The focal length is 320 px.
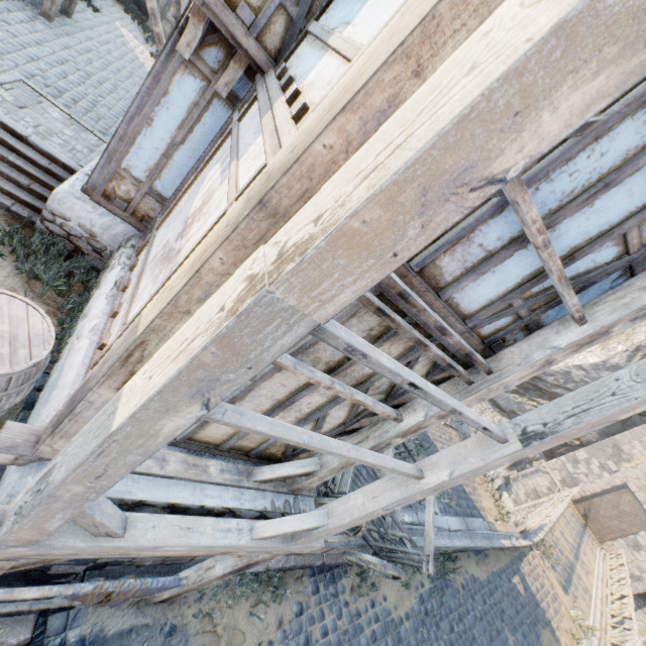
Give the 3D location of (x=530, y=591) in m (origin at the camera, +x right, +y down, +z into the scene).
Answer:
(7.26, 9.41, 11.30)

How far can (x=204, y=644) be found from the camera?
17.7 feet

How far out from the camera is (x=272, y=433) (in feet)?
6.33

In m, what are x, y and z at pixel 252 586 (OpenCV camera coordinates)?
(-1.36, 5.10, 6.25)

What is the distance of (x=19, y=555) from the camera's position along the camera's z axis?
242 cm

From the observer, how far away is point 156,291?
2730mm

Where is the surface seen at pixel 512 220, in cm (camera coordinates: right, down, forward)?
(129, -70, 220)

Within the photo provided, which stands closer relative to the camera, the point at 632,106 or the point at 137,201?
the point at 632,106

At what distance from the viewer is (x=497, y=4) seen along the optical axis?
1080 millimetres

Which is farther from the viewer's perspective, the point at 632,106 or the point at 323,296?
the point at 632,106

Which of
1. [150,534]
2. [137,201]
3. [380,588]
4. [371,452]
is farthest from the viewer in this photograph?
[380,588]

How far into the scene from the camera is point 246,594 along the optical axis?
6.04 meters

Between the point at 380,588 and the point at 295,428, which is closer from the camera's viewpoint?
the point at 295,428

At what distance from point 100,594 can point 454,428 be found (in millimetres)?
13661

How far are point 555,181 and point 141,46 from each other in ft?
57.7

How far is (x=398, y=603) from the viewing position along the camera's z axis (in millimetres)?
7996

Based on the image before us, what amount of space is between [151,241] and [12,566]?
3.44 meters

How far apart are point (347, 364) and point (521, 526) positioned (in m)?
14.6

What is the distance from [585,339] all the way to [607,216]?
1.03 metres

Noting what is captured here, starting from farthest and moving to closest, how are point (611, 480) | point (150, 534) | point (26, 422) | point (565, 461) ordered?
point (565, 461), point (611, 480), point (26, 422), point (150, 534)

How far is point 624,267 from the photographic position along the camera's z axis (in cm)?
276

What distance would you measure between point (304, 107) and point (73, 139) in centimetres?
573

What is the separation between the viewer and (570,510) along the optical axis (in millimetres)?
23641
